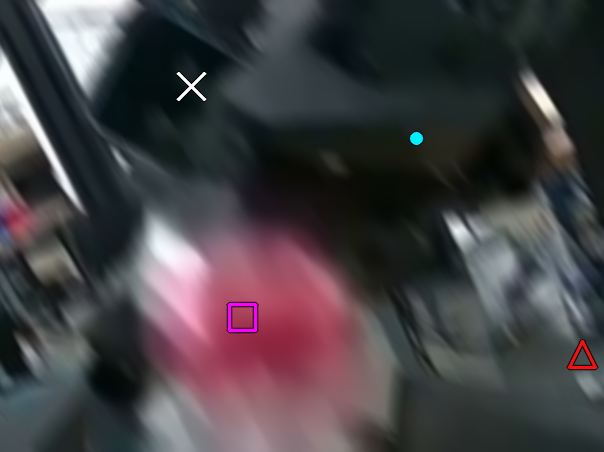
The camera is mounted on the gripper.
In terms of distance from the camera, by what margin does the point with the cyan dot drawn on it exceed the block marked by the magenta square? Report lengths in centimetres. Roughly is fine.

3 cm

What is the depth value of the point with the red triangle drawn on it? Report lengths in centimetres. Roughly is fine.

241 cm

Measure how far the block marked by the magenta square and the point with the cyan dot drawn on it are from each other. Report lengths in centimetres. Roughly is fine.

6 cm

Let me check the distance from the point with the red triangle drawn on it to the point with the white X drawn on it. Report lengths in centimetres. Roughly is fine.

239 cm

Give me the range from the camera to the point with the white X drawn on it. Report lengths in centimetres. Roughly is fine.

23 cm

